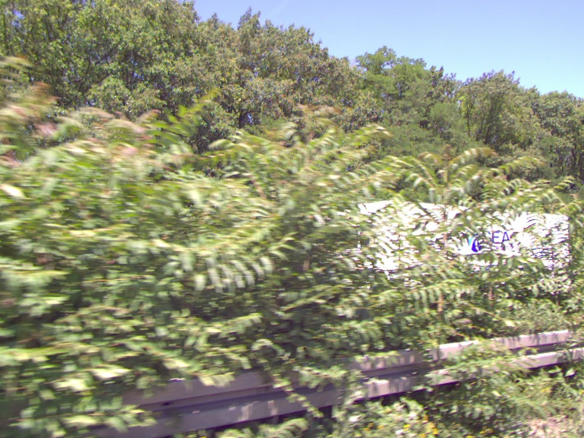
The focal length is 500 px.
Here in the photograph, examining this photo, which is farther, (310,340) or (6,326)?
(310,340)

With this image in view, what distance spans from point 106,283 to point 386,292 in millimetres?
2095

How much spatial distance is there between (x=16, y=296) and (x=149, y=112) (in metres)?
1.34

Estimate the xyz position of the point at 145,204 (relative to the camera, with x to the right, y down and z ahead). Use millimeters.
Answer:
(-820, -81, 2739)

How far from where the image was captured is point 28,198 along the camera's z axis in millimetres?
2325

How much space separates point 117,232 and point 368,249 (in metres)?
1.61

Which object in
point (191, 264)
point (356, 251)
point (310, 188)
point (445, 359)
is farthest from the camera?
point (445, 359)

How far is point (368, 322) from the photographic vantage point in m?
3.42

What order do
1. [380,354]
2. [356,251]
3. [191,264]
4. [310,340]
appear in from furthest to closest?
[356,251] → [380,354] → [310,340] → [191,264]

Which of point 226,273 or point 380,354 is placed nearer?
point 226,273

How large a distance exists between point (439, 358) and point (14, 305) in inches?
119

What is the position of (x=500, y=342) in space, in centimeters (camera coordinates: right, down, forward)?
(164, 94, 418)

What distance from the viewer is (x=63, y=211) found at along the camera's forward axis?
248cm

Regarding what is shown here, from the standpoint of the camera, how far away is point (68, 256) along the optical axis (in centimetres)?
244

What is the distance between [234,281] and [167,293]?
561 mm

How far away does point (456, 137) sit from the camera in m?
53.2

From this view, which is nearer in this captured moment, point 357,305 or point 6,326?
point 6,326

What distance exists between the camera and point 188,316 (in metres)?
2.69

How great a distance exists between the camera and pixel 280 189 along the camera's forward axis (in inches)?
129

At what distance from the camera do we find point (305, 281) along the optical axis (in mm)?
2888

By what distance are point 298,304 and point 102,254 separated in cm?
113

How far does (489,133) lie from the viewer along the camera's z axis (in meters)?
64.5

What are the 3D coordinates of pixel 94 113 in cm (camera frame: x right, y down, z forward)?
(-100, -51, 246)
